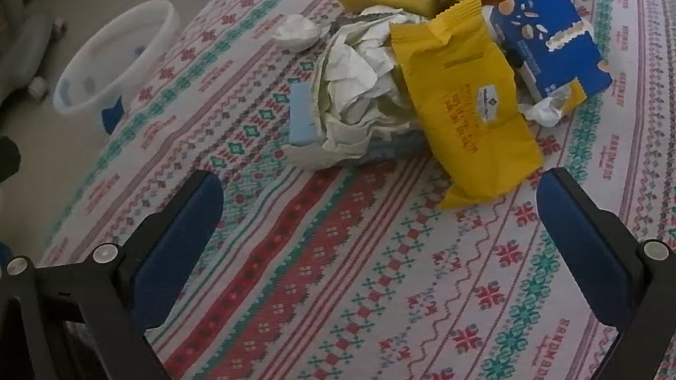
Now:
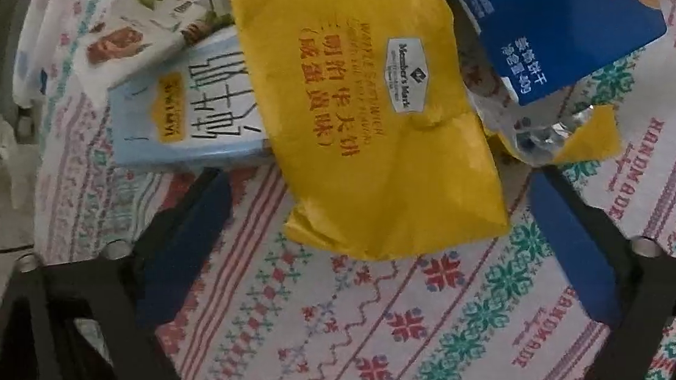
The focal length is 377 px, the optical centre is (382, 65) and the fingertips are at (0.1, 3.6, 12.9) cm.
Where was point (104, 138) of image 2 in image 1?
[222, 149]
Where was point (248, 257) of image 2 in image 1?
[386, 224]
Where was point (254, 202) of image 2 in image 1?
[393, 186]
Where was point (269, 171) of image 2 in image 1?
[406, 165]
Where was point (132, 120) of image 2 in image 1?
[315, 132]
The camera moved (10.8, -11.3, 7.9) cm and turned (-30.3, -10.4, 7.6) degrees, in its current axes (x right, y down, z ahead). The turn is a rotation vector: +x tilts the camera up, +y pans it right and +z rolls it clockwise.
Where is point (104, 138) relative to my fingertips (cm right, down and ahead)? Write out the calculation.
Match in image 1: (222, 149)
Lens distortion: too large to triangulate
Estimated depth: about 18.6 cm
Right of the camera: about -17.5 cm
Down from the camera: about 4.6 cm
Offset = (right, down, depth) - fingertips = (-17.5, 4.6, 18.6) - (0.1, 3.6, 12.9) = (-17.6, 1.0, 5.7) cm
Is that point where the fingertips would close? no
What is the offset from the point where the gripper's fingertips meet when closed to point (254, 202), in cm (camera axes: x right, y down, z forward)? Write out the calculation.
Match in image 1: (393, 186)
Lens distortion: significant, but it mostly cancels in the depth
Corrected for the turn = (393, 186) rotated by (30.3, 10.4, -7.6) degrees = (466, -25)
Disparity in y = -25 - 202 = -227 px
Pixels from centre = -25 - 65 = -90 px
Depth = (focal length * move down - pixels from centre * move ahead) / disparity = (377 * (-11.3) - (-90) * 7.9) / (-227) = (-4260.1 - (-711)) / (-227) = -3549.1 / (-227) = 15.6 cm
Right of the camera: about -5.8 cm
Down from the camera: about 6.2 cm
Offset = (right, down, depth) - fingertips = (-5.8, 6.2, 15.6) - (0.1, 3.6, 12.9) = (-5.9, 2.6, 2.7) cm
Is that point where the fingertips would close? no
